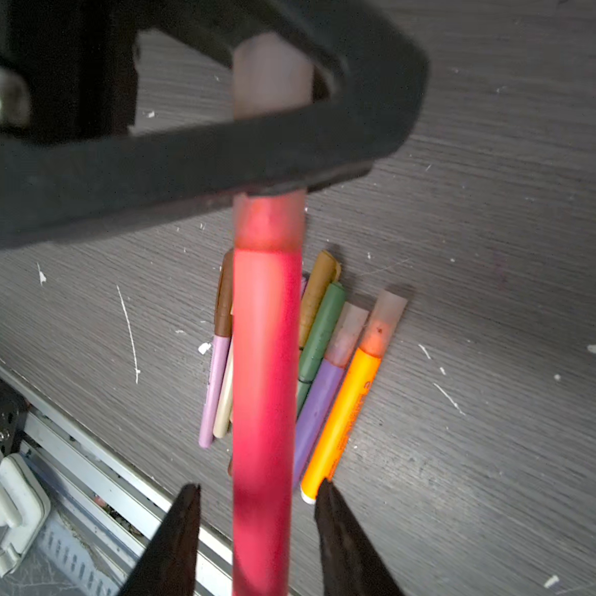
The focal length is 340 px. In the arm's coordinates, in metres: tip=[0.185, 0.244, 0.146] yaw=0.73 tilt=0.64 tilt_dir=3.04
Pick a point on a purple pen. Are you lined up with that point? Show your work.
Purple pen: pixel (351, 319)
Spot straight below the gripper: (257, 500)
Offset right in the picture ≈ 0.002 m
Offset up in the picture ≈ 0.041 m
Picture right, in the arm's axes = (cos(yaw), sin(yaw)) = (cos(0.73), sin(0.73)) = (0.745, 0.667)
Picture up, in the arm's axes = (-sin(yaw), cos(yaw)) = (-0.667, 0.745)
Move = offset right * picture right + offset up * picture up = 0.002 * (0.745, 0.667) + 0.041 * (-0.667, 0.745) = (-0.026, 0.032) m
Target = tip + move = (0.185, 0.244) + (-0.026, 0.032) = (0.159, 0.276) m
Distance to move = sqrt((-0.026)^2 + 0.032^2) = 0.041 m
Lined up (within 0.02 m)? 0.041 >= 0.02, so no
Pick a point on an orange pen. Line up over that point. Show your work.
Orange pen: pixel (389, 306)
Spot straight below the gripper: (257, 500)
Offset right in the picture ≈ 0.022 m
Offset up in the picture ≈ 0.049 m
Picture right, in the arm's axes = (cos(yaw), sin(yaw)) = (cos(0.73), sin(0.73)) = (0.745, 0.667)
Picture up, in the arm's axes = (-sin(yaw), cos(yaw)) = (-0.667, 0.745)
Move = offset right * picture right + offset up * picture up = 0.022 * (0.745, 0.667) + 0.049 * (-0.667, 0.745) = (-0.016, 0.051) m
Target = tip + move = (0.185, 0.244) + (-0.016, 0.051) = (0.169, 0.295) m
Distance to move = sqrt((-0.016)^2 + 0.051^2) = 0.053 m
Lined up already (within 0.02 m)? 0.053 >= 0.02, so no
